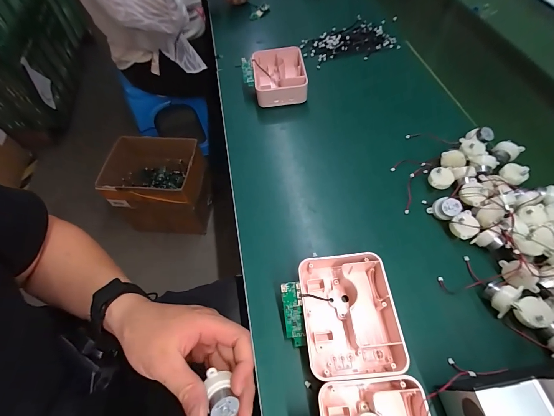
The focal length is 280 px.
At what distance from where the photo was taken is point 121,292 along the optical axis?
0.29 meters

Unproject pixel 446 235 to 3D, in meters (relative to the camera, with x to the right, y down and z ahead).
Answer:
(0.234, 0.038, 0.383)

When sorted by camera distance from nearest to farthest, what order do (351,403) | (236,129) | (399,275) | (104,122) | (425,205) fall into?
(351,403) → (399,275) → (425,205) → (236,129) → (104,122)

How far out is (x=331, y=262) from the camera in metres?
0.36

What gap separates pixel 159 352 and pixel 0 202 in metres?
0.24

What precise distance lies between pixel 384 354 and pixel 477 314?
0.12m

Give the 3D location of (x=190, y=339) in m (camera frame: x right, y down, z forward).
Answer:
(-0.079, 0.120, 0.254)

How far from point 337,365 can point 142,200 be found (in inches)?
35.32

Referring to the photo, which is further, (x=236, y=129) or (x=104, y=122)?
(x=104, y=122)

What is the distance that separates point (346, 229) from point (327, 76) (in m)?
0.36

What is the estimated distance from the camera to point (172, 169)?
1196mm

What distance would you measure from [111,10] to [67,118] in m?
1.03

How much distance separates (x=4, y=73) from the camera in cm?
113.9

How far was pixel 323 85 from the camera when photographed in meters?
0.56

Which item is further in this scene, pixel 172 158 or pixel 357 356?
pixel 172 158

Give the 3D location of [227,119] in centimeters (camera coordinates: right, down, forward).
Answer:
(-9.6, -17.3, 54.3)

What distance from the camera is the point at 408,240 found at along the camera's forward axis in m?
0.38

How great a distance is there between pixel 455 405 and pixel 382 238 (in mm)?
193

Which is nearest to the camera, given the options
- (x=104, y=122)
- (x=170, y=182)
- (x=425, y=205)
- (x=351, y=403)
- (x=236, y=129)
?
(x=351, y=403)

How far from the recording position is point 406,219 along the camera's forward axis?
0.40 m

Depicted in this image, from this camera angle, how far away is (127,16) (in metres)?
0.67

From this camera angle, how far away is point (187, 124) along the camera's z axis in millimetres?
1288

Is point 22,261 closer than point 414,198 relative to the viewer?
Yes
